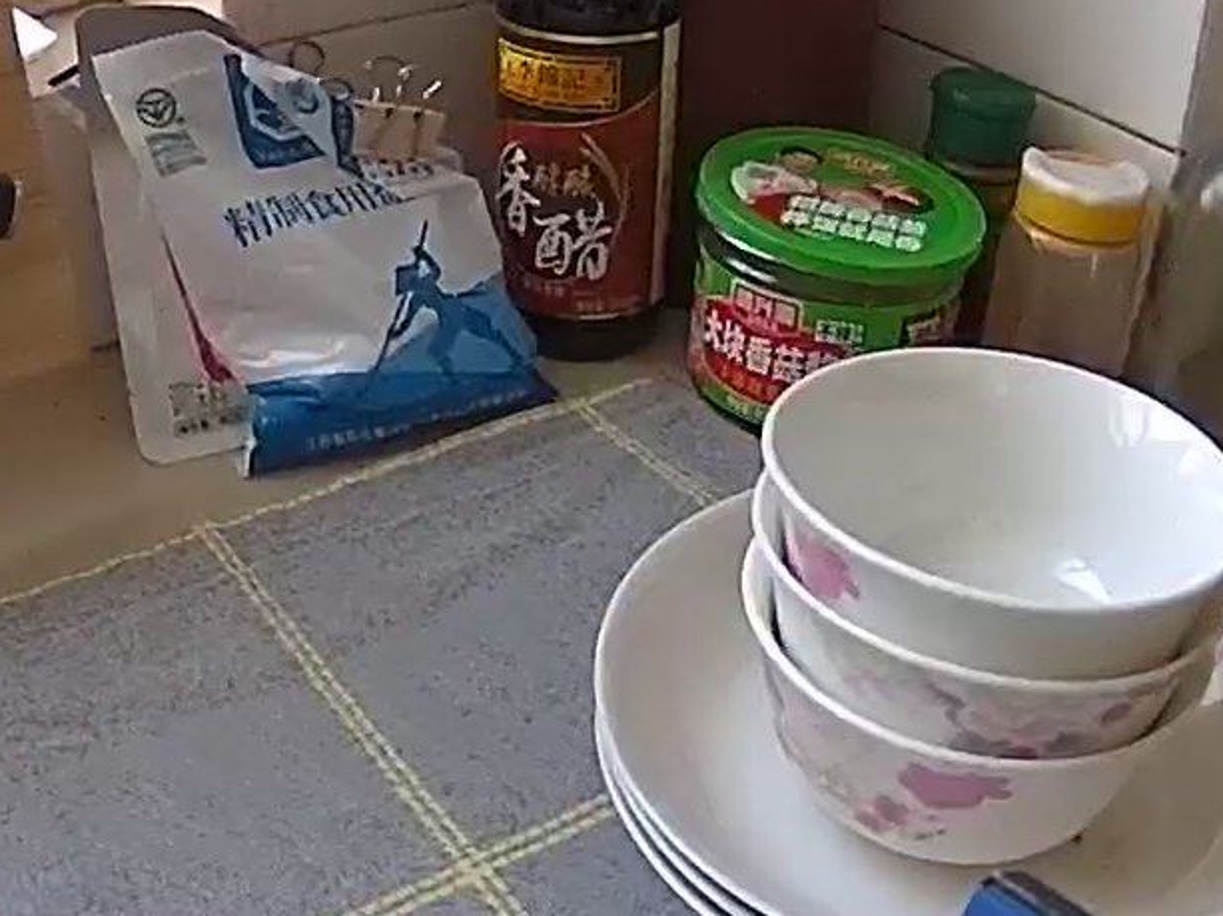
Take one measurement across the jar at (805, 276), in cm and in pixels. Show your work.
Real size: about 9.2 cm
Edge pixels: (695, 272), (965, 282)
Size in the image = sqrt((965 - 695)^2 + (282 - 272)^2) = 270 px
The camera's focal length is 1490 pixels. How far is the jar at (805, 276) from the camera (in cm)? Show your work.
Depth = focal length * real size / size in the image = 1490 * 9.2 / 270 = 50.8 cm
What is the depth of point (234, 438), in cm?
50.7
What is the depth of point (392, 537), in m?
0.462
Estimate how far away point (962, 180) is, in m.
0.519
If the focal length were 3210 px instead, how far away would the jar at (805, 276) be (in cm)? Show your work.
Depth = focal length * real size / size in the image = 3210 * 9.2 / 270 = 109.4 cm
